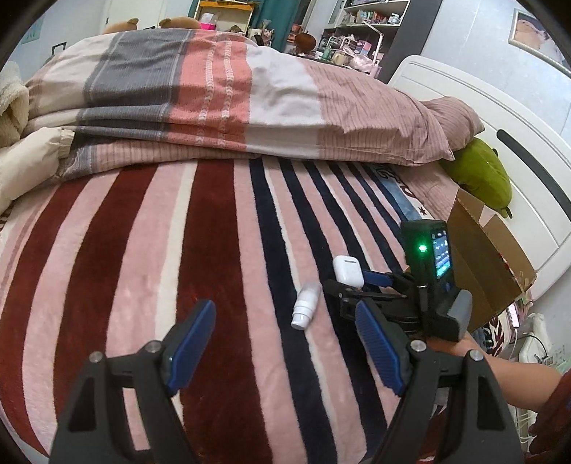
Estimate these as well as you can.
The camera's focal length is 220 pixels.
Give me the range from the camera to the folded pink-and-grey duvet @ (221, 93).
Depth: 36.5 cm.
I'm wondering how far the folded pink-and-grey duvet @ (221, 93) is from the spot at (399, 66).
I'd say 142.5 cm.
Is the spot at (292, 363) more than 10 cm from where the picture was taken? Answer yes or no.
Yes.
camera to the spot at (237, 315) distance pls
It's 22.0 cm away.
Is the gap between the camera and the spot at (124, 100) smaller than 14 cm? Answer yes or no.
No.
So how far away from us is the spot at (462, 157) in this picture?
It's roughly 58.4 cm from the lens.
Depth check: which is nearer the camera, the spot at (257, 99) or the spot at (399, 66)?
Looks like the spot at (257, 99).
How far is the spot at (368, 266) from me, looking through this camera?
It's about 33.3 cm away.
